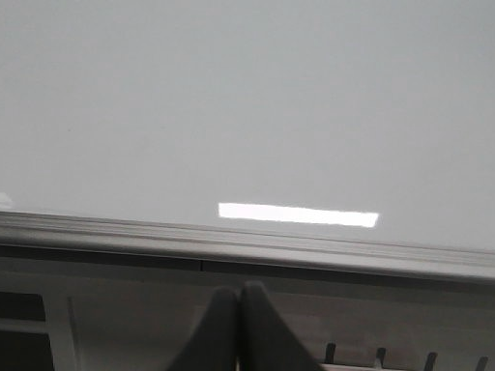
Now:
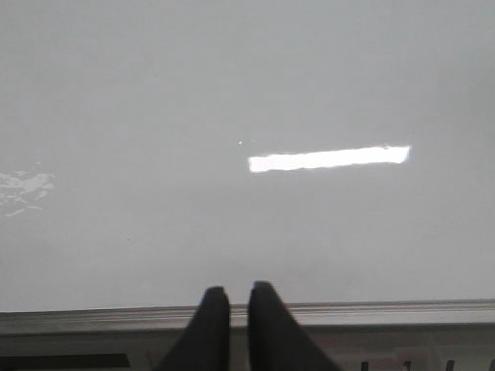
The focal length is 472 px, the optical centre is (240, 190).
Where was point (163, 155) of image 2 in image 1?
[130, 38]
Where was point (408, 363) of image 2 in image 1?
[382, 352]
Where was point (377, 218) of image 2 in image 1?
[372, 142]
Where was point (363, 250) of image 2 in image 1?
[352, 178]
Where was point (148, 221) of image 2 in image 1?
[97, 113]
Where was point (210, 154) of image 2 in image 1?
[185, 44]
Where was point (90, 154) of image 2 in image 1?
[41, 25]
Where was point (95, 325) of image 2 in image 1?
[6, 230]
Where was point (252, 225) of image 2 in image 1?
[224, 133]
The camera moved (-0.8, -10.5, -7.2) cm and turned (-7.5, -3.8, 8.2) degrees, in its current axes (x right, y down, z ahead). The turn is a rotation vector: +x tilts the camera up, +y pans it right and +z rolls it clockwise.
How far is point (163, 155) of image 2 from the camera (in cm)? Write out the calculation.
Match in image 1: (130, 38)
Lens distortion: small
With the camera's turn undone = (130, 38) rotated by (7.5, 3.8, -8.2) degrees = (132, -14)
Parallax in y = -14 - 155 = -169 px
Pixels from centre = -14 - 190 = -204 px
Depth = (focal length · move down - pixels from centre · move ahead) / parallax = (472 · (-10.5) - (-204) · (-7.2)) / (-169) = (-4956 - 1468.8) / (-169) = -6424.8 / (-169) = 38.0 cm
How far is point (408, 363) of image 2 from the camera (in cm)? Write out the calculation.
Match in image 1: (382, 352)
Lens distortion: small
With the camera's turn undone = (382, 352) rotated by (7.5, 3.8, -8.2) degrees = (429, 265)
Parallax in y = 265 - 363 = -98 px
Pixels from centre = 265 - 190 = 75 px
Depth = (focal length · move down - pixels from centre · move ahead) / parallax = (472 · (-10.5) - 75 · (-7.2)) / (-98) = (-4956 - (-540)) / (-98) = -4416 / (-98) = 45.1 cm
